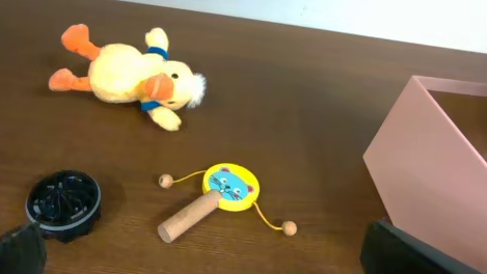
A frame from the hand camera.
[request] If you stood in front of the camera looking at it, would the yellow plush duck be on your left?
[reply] no
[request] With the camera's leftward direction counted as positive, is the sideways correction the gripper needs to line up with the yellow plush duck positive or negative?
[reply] positive
